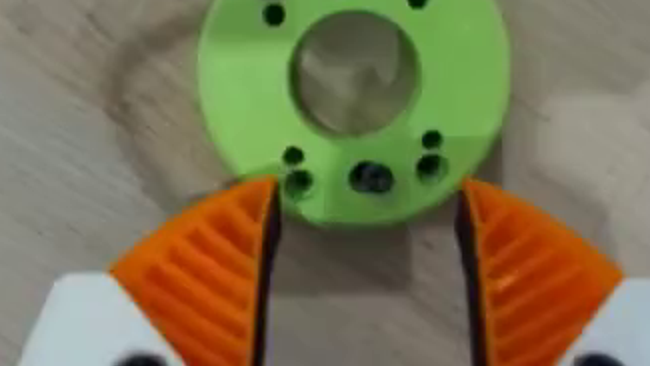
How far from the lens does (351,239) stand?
0.737 feet

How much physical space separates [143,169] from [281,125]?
1.94 inches

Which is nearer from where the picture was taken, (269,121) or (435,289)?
(269,121)

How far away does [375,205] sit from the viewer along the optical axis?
20.5 centimetres

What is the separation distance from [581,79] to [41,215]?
16.8 cm

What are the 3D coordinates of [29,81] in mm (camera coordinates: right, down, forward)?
(-88, -30, 220)

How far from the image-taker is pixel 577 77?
21.4cm

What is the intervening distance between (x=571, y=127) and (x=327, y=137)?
7.4 cm

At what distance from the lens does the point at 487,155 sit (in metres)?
0.201

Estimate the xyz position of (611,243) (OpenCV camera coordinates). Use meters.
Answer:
(0.088, 0.018, 0.221)

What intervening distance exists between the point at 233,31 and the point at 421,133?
2.27 inches

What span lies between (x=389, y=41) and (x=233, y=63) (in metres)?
0.046

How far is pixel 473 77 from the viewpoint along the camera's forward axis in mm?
196

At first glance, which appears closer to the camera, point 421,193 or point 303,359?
point 421,193

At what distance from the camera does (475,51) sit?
0.642ft

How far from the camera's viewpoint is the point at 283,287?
0.228 metres

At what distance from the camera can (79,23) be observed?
217mm

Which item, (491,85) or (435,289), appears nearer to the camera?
(491,85)

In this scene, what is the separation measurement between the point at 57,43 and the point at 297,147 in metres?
0.078

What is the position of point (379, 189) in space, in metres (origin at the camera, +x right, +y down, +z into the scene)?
(0.015, 0.002, 0.205)

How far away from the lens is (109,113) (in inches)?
8.69
